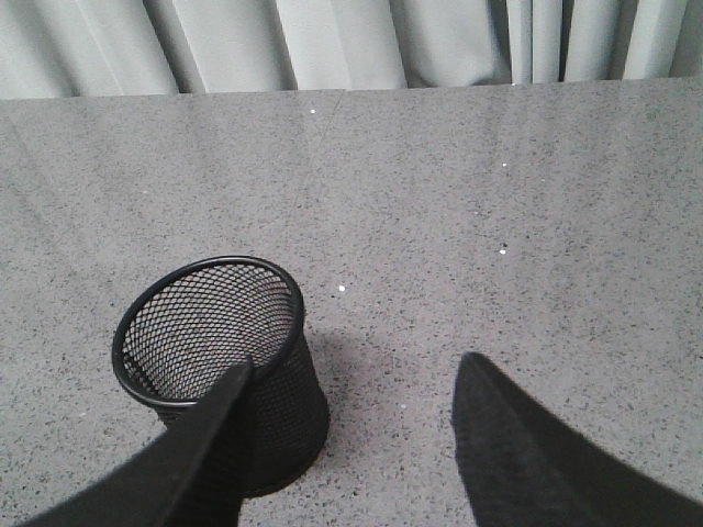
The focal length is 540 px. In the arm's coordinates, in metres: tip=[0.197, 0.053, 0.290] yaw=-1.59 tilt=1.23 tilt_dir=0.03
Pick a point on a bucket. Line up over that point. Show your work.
Bucket: at (213, 345)
Where the gripper would land: below the picture
Error right in the picture: about -0.104 m
Error up in the picture: about 0.139 m
Picture right, in the arm's axes = (cos(yaw), sin(yaw)) = (cos(-1.59), sin(-1.59)) = (-0.019, -1.000)
Picture up, in the arm's axes = (-sin(yaw), cos(yaw)) = (1.000, -0.019)
Move = error right * picture right + error up * picture up = -0.104 * (-0.019, -1.000) + 0.139 * (1.000, -0.019) = (0.141, 0.101) m
Goal = tip + move = (0.197, 0.053) + (0.141, 0.101) = (0.338, 0.154) m
Length of the move = sqrt(0.141^2 + 0.101^2) = 0.173 m
Lined up already (within 0.02 m)? 0.173 >= 0.02, so no
